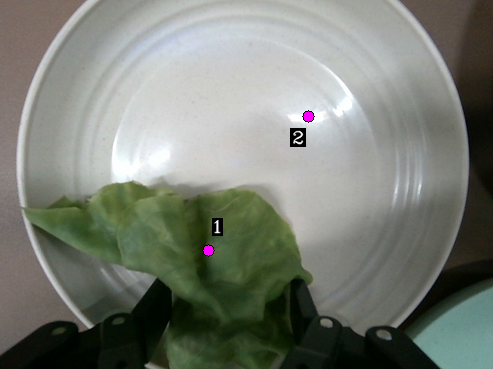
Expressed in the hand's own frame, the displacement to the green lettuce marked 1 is 6 millimetres to the left, 39 millimetres up and 37 millimetres back.
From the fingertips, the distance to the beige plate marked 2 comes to 107 millimetres.
